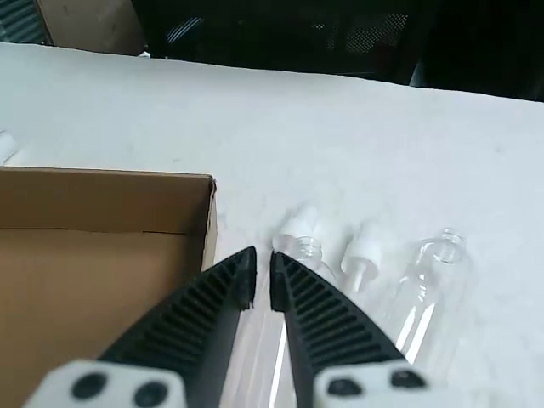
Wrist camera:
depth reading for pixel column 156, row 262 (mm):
271
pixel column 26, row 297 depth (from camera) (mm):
247
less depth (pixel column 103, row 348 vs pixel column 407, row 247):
pixel column 103, row 348
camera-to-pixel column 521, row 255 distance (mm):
296
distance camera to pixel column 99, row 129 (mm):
389
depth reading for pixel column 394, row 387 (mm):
75
